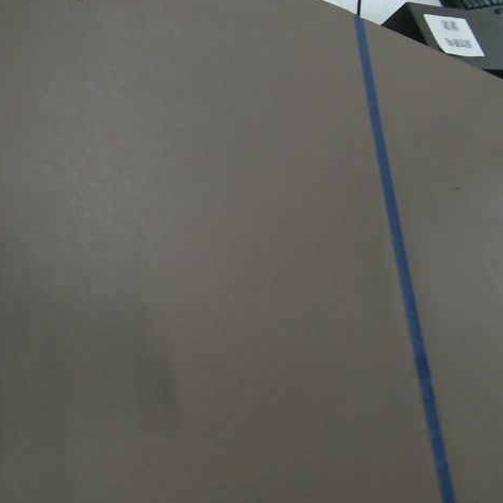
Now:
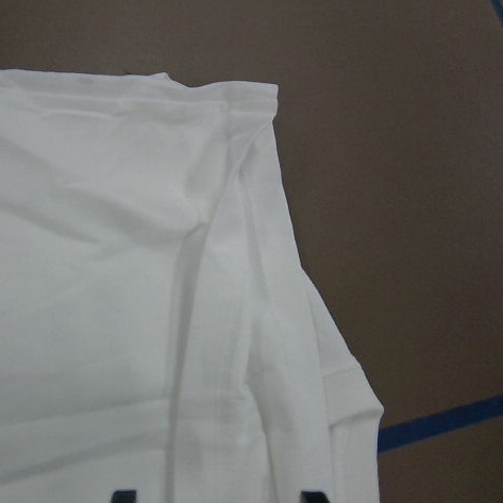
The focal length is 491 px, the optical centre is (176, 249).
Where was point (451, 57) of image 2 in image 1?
[300, 196]
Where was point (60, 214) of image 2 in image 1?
out of view
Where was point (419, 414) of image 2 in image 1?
out of view
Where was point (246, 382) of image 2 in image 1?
out of view
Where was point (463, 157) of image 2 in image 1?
[274, 326]
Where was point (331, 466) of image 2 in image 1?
out of view
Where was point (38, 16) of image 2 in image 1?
out of view
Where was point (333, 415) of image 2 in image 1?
out of view
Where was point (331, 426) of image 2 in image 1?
out of view
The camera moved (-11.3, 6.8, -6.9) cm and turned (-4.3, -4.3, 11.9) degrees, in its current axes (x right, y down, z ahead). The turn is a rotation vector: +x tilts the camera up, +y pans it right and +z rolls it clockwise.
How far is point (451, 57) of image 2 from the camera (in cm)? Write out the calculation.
In image 1: (300, 196)
Lens distortion: small
Without the rotation = (300, 196) rotated by (4.3, 4.3, -11.9) degrees = (324, 128)
Parallax in x = 324 - 451 = -127 px
Pixels from centre = 324 - 176 = 148 px
Depth = (focal length · move right - pixels from centre · move ahead) / parallax = (491 · (-11.3) - 148 · (-6.9)) / (-127) = (-5548.3 - (-1021.2)) / (-127) = -4527.1 / (-127) = 35.6 cm
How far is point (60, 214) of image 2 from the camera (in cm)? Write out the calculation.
In image 1: out of view, so can't triangulate
Estimated depth ≈ 22.4 cm
